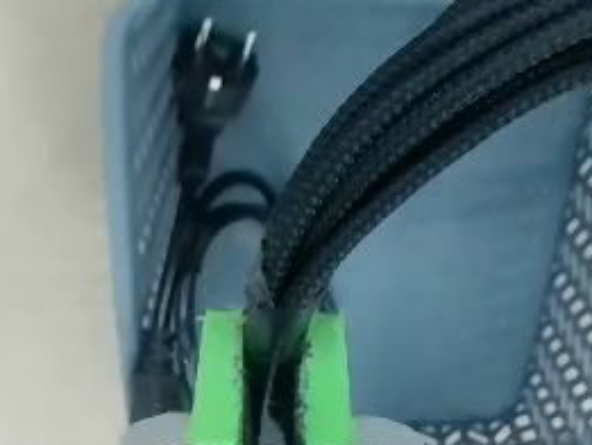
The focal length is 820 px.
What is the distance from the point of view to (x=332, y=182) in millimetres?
122

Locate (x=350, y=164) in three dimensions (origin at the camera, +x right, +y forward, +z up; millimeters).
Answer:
(8, 121, 8)

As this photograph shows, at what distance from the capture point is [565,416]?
41.9cm

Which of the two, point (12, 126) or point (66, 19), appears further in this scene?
point (12, 126)

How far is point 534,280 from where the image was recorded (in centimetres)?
44.4

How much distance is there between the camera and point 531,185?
415 millimetres

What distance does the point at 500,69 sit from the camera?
0.11m

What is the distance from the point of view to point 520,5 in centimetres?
11.4

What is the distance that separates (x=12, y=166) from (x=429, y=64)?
13.14 inches

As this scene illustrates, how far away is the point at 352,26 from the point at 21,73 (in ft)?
0.53

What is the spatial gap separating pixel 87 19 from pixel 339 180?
283mm

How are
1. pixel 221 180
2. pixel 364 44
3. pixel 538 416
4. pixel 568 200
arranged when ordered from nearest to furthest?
1. pixel 221 180
2. pixel 364 44
3. pixel 568 200
4. pixel 538 416

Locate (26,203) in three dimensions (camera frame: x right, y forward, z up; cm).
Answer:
(-14.1, 41.6, 0.8)

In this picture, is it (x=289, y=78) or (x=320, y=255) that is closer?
(x=320, y=255)

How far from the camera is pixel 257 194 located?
1.248ft

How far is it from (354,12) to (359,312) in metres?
0.17

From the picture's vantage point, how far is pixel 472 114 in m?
0.12
